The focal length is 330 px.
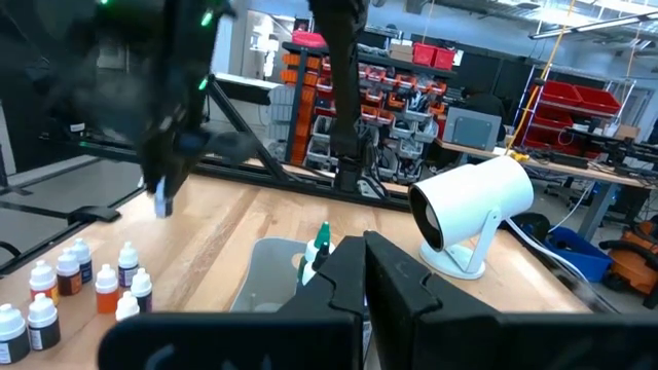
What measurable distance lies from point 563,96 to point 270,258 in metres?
4.184

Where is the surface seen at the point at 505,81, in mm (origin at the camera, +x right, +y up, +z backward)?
(2132, 1277, -4039)

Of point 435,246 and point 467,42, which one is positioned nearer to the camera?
point 435,246

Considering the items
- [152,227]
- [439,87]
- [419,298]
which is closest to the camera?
[419,298]

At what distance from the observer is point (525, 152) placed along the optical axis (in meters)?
2.325

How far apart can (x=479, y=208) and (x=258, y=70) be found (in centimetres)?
427.0

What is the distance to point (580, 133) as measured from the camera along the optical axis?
341.9cm

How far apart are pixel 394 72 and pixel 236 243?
1.885m

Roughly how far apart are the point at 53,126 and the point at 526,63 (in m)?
4.665

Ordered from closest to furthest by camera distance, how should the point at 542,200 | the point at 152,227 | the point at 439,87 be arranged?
the point at 152,227 → the point at 439,87 → the point at 542,200

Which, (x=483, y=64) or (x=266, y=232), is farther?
(x=483, y=64)

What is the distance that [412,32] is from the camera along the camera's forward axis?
439.3cm

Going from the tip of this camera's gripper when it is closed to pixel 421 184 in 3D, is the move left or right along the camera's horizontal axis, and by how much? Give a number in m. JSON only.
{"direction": "right", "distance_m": 0.121}

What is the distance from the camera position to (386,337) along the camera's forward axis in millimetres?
78

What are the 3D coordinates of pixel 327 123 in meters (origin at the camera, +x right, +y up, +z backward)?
(-0.021, 0.438, -2.340)

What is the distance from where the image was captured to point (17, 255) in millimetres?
369

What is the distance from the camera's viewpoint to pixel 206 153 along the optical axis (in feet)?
1.060

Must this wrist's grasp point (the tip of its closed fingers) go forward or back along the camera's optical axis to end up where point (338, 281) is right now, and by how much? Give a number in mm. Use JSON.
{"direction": "back", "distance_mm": 38}

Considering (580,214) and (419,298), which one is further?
(580,214)

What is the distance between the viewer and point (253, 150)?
1.084 ft

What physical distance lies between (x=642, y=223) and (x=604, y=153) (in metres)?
1.309

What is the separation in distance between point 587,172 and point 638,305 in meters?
0.881

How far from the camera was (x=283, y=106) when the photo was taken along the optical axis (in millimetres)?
2532

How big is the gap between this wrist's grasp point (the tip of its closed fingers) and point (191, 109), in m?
0.266

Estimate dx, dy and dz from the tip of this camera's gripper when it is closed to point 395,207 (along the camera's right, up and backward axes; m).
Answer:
(0.126, -0.025, -0.593)

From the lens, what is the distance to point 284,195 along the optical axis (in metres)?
0.668

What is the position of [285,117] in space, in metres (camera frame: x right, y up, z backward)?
(-0.345, 0.526, -2.553)
